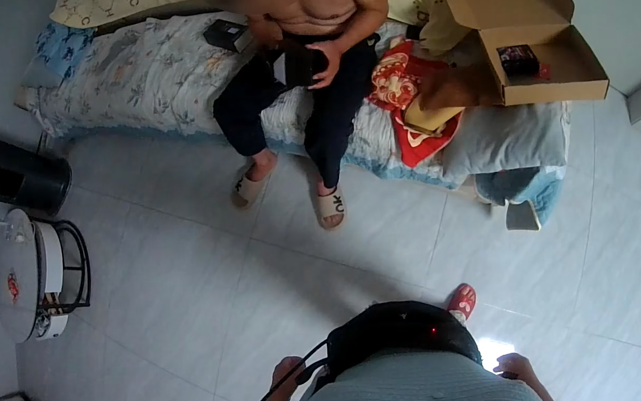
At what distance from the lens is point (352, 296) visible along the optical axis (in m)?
1.338

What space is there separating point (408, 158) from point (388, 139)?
91 mm

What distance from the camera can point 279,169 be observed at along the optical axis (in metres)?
1.469

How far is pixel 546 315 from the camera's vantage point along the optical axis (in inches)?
45.06

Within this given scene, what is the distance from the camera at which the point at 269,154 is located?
4.553 ft

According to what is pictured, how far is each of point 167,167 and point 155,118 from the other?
32.5 centimetres

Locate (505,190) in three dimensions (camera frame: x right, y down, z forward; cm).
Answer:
(58.2, -5.3, 90.9)

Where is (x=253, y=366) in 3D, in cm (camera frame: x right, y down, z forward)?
(-32.6, 75.6, 133.4)

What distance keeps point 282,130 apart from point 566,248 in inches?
53.91

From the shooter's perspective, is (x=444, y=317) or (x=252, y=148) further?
(x=252, y=148)

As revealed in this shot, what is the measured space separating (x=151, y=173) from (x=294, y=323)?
43.55 inches

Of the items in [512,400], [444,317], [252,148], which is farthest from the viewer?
[252,148]

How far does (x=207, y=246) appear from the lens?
1.456 metres

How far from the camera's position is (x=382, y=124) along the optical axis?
1025 mm

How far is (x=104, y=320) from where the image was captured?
1514mm

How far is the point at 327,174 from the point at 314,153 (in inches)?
4.13

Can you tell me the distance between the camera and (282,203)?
4.738 feet

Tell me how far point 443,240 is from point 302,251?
61.7 cm

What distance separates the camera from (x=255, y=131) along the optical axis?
1168 millimetres

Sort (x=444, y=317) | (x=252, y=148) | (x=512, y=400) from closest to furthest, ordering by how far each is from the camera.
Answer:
(x=512, y=400) < (x=444, y=317) < (x=252, y=148)

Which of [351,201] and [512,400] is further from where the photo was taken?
[351,201]

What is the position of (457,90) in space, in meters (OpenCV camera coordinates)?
(0.414, -0.359, 0.902)
